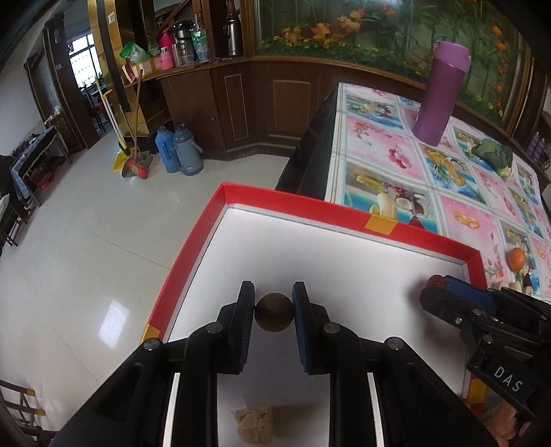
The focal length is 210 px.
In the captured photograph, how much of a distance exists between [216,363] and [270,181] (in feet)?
4.43

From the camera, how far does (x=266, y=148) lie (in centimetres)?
148.4

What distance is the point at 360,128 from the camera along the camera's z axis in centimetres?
29.8

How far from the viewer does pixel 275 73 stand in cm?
99.2

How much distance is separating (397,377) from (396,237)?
0.453 feet

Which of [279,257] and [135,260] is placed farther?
[135,260]

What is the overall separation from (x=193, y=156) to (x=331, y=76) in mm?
1030

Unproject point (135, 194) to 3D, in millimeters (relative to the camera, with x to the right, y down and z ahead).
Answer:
(-1061, -297, 1373)

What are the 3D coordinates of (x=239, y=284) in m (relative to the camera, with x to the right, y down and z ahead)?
(-0.024, 0.037, 0.149)

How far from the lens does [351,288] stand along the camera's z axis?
14.8 cm

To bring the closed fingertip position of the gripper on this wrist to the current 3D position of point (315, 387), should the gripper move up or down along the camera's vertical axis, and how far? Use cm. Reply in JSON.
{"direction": "down", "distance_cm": 6.4}

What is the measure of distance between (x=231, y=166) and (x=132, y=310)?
3.779 feet

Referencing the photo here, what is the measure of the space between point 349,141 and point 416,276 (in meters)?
0.21

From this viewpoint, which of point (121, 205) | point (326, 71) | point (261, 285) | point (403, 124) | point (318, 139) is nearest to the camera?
point (261, 285)

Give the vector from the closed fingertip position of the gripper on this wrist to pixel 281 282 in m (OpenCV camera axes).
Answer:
(0.006, 0.001, 0.020)

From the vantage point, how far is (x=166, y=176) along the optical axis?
1.46 m

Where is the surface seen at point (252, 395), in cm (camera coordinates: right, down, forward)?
(-1.3, 10.2, 10.5)

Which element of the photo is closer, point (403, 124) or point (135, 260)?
point (403, 124)

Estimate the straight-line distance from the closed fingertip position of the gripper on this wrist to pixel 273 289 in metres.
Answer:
0.02

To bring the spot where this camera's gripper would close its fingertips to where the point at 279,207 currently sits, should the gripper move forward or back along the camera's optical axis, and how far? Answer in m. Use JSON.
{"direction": "forward", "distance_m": 0.045}

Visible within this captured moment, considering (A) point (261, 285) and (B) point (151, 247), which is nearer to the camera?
(A) point (261, 285)

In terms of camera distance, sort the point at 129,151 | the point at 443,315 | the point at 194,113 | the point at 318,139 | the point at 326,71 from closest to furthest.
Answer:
the point at 443,315 → the point at 318,139 → the point at 326,71 → the point at 194,113 → the point at 129,151

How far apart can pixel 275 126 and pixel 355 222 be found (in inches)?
53.94

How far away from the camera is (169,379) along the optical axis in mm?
63

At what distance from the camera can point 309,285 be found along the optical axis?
15.0 cm

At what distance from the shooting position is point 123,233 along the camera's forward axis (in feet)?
3.83

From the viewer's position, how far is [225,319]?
87 millimetres
